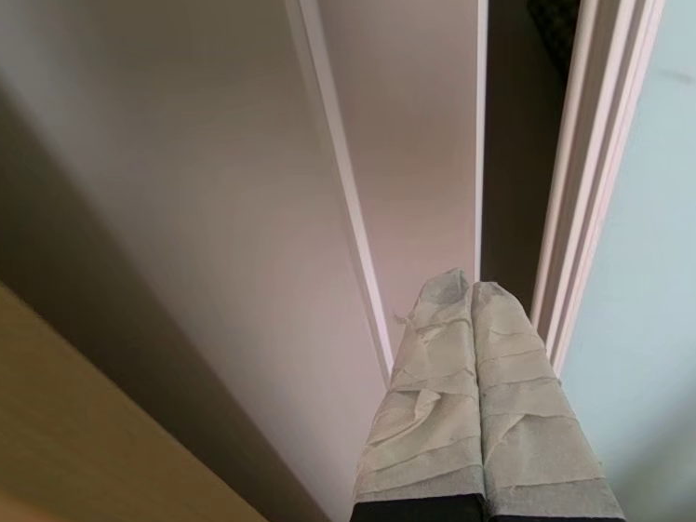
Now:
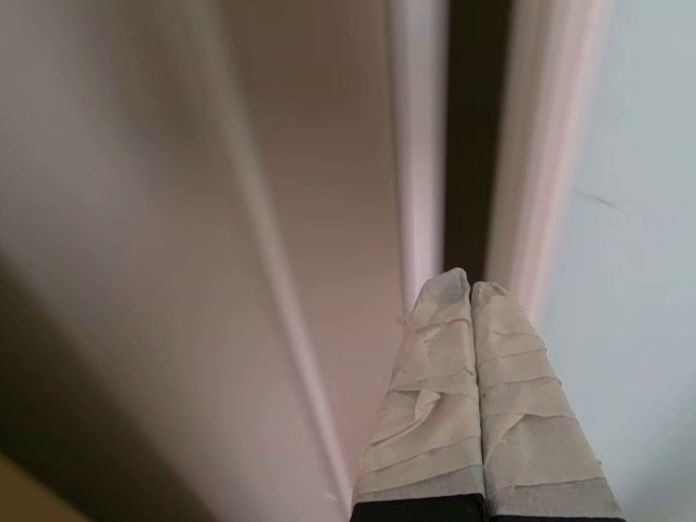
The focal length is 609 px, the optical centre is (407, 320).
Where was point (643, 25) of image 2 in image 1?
out of view
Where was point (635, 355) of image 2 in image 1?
[683, 263]
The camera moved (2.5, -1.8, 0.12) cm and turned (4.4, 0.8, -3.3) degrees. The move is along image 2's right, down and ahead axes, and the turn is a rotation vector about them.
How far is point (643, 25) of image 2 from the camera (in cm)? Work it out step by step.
Match in image 1: out of view, so can't triangulate
Depth ≈ 21.3 cm
